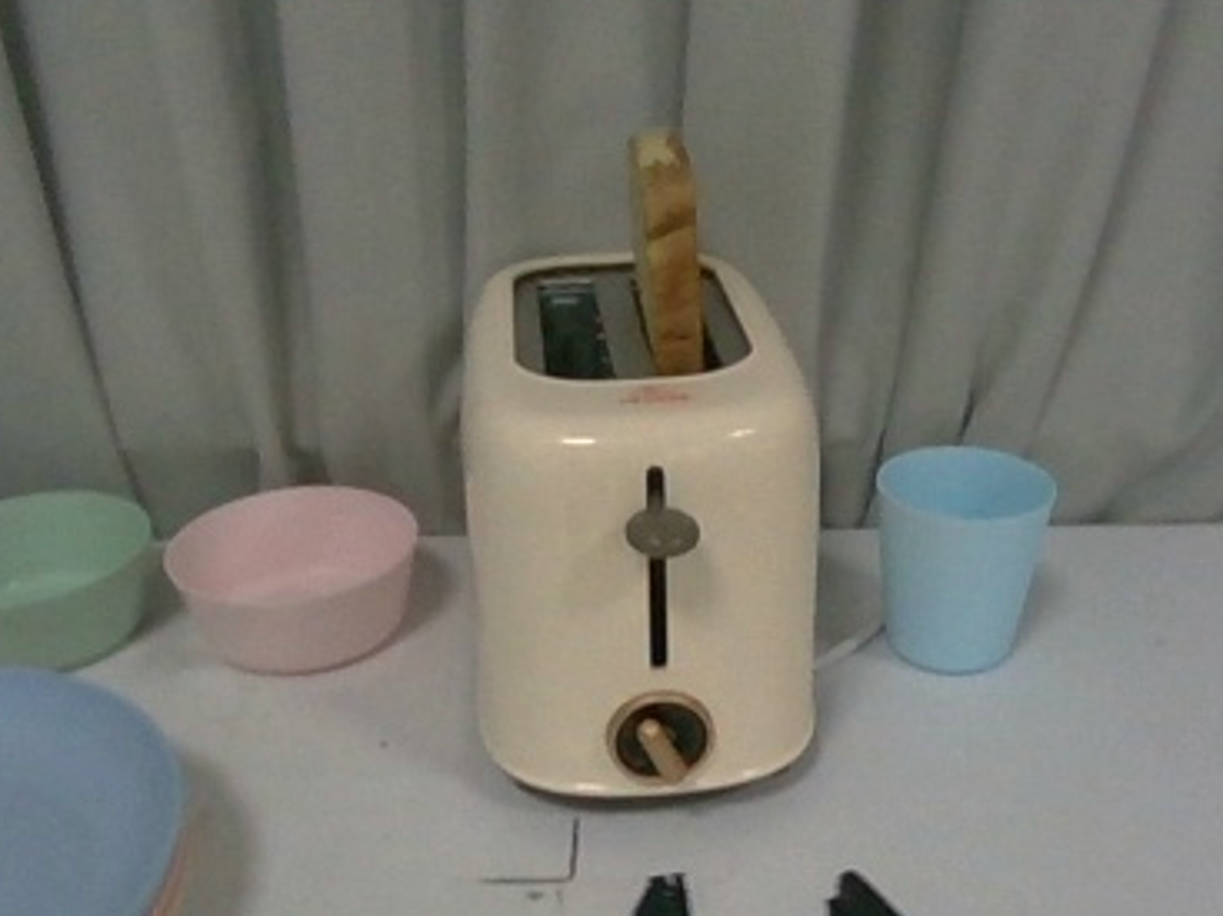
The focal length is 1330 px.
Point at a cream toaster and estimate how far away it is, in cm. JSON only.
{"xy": [638, 504], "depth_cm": 44.4}
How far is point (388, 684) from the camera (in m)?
0.603
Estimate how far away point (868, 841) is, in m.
0.500
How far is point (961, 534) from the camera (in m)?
0.553
